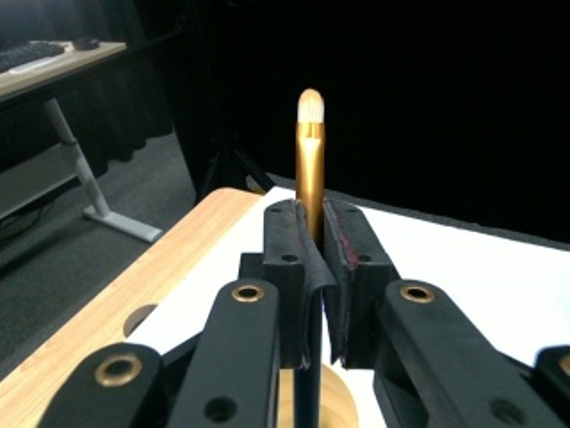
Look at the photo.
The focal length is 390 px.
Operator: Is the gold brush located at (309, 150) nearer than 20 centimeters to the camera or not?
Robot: yep
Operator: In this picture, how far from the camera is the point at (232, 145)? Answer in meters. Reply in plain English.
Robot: The point at (232, 145) sits 1.36 meters from the camera.
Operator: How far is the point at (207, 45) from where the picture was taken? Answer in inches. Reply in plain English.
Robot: In this image, the depth of the point at (207, 45) is roughly 45 inches.
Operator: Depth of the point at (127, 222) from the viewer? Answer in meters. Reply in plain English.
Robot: The camera sees the point at (127, 222) at a depth of 1.62 meters.
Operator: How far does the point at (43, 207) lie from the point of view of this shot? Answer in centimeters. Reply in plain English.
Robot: The estimated depth of the point at (43, 207) from the camera is 185 centimeters.
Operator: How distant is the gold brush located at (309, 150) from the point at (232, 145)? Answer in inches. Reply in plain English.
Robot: From the point at (232, 145) to the gold brush located at (309, 150) it is 50 inches.
